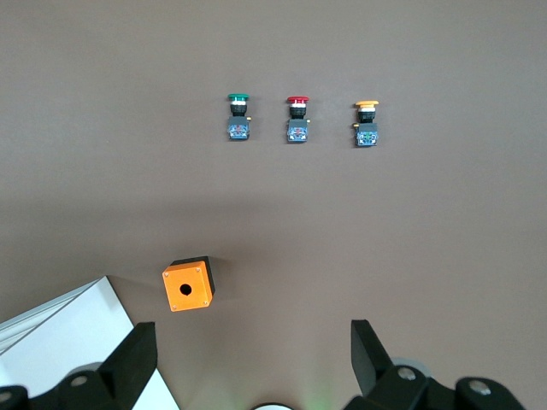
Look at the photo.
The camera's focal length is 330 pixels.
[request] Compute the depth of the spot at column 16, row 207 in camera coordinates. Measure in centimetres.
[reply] 63.6 centimetres
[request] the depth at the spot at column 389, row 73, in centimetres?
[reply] 57.9 centimetres
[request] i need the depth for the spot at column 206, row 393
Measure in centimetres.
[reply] 70.2 centimetres
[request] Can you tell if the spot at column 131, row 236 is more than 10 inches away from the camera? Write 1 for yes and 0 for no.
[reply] 1
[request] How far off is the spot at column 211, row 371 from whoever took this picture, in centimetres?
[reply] 69.2 centimetres
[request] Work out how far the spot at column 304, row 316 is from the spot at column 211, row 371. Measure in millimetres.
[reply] 232 millimetres
